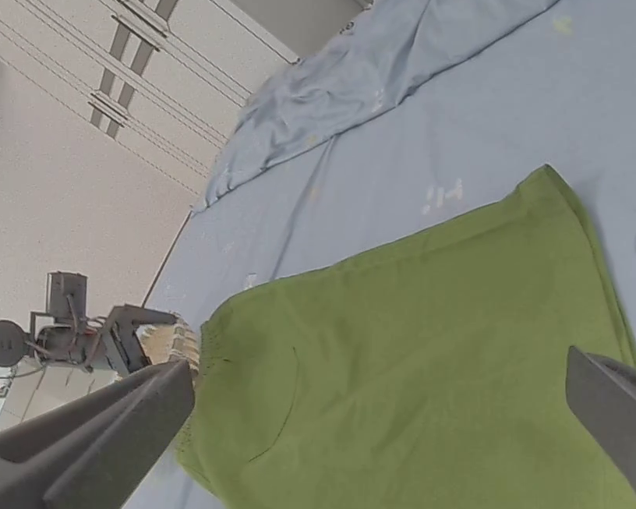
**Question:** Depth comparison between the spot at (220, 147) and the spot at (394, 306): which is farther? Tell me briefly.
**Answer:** Farther: the spot at (220, 147)

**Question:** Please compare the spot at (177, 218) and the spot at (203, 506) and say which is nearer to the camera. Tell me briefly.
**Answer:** Going with the spot at (203, 506).

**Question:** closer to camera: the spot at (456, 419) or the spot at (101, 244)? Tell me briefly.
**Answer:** Going with the spot at (456, 419).

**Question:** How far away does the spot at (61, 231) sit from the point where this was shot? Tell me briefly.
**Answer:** 2.63m or so.

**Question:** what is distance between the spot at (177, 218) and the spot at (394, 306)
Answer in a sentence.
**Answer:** The distance is about 2.66m.

